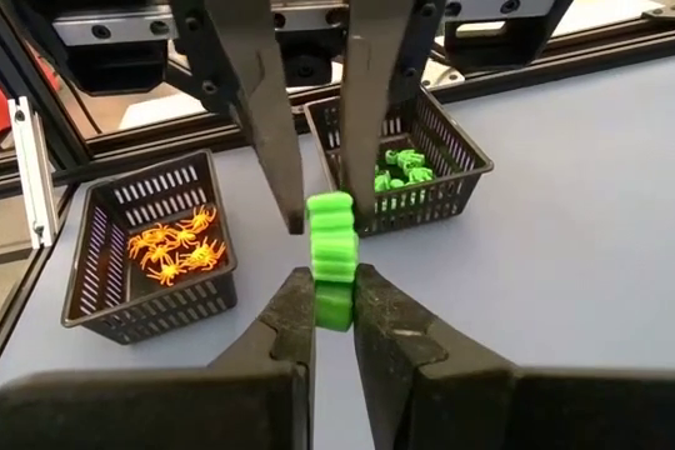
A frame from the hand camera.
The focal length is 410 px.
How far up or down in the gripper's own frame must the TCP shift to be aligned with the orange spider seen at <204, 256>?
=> 0.085 m down
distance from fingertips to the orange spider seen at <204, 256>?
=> 0.232 m
